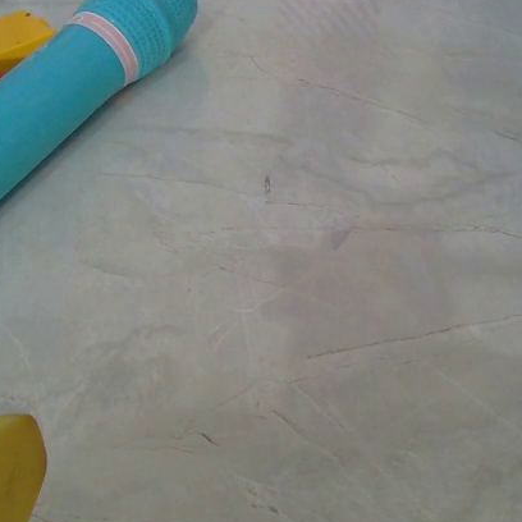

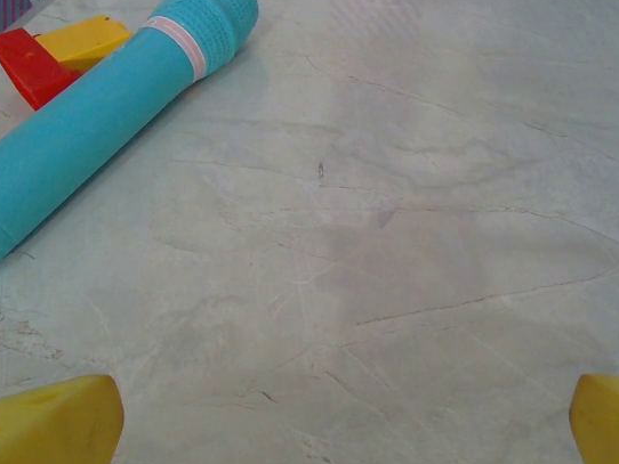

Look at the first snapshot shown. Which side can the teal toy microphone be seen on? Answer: left
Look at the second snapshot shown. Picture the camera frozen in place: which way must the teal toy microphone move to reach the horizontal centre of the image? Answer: right
